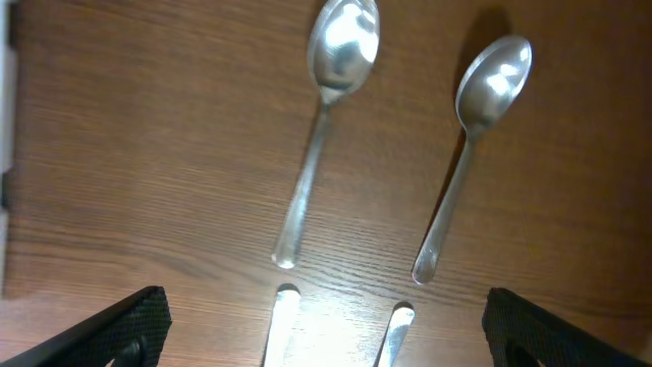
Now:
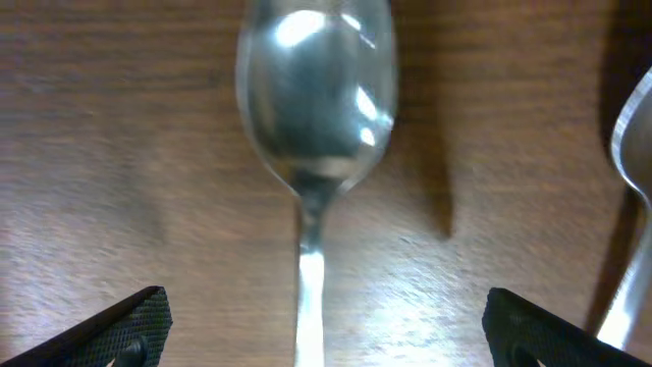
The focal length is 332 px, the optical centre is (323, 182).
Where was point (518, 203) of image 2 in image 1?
[416, 124]
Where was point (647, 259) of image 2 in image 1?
[463, 164]
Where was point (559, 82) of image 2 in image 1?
[439, 72]
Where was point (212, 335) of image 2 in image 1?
[255, 164]
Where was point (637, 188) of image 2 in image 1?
[464, 126]
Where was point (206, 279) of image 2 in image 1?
[262, 130]
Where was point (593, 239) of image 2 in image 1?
[446, 151]
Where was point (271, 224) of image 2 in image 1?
[303, 107]
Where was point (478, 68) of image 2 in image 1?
[408, 58]
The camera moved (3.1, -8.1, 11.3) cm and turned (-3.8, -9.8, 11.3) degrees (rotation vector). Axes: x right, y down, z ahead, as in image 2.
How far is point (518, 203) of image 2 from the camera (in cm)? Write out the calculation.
Same point in image 1: (416, 124)
Lens distortion: small
With the camera's turn undone = (416, 124) rotated by (3.8, 9.8, -11.3) degrees = (466, 72)
Shift in y = 72 - 203 = -131 px
Pixels from centre = 72 - 182 = -110 px
Depth = (focal length * move down - pixels from centre * move ahead) / shift = (332 * (-8.1) - (-110) * 11.3) / (-131) = (-2689.2 - (-1243)) / (-131) = -1446.2 / (-131) = 11.0 cm
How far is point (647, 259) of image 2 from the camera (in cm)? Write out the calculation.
Same point in image 1: (463, 164)
Lens distortion: small
With the camera's turn undone = (463, 164) rotated by (3.8, 9.8, -11.3) degrees = (528, 103)
Shift in y = 103 - 259 = -156 px
Pixels from centre = 103 - 182 = -79 px
Depth = (focal length * move down - pixels from centre * move ahead) / shift = (332 * (-8.1) - (-79) * 11.3) / (-156) = (-2689.2 - (-892.7)) / (-156) = -1796.5 / (-156) = 11.5 cm
